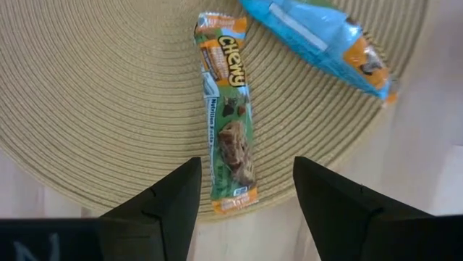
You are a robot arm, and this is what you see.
Question: Turn this photo 90° to the right: does the blue bar at (318,43) end up below or above the green-and-orange granola bar at (228,119)?
Answer: Below

Question: A graduated filter darkens the photo progressively toward its top edge. Which of the green-and-orange granola bar at (228,119) or the blue bar at (318,43) gets darkened more?
Answer: The blue bar

Question: If the blue bar at (318,43) is pushed straight away from the green-and-orange granola bar at (228,119), which way does the blue bar at (318,43) slide in the image, left or right?
Answer: Right

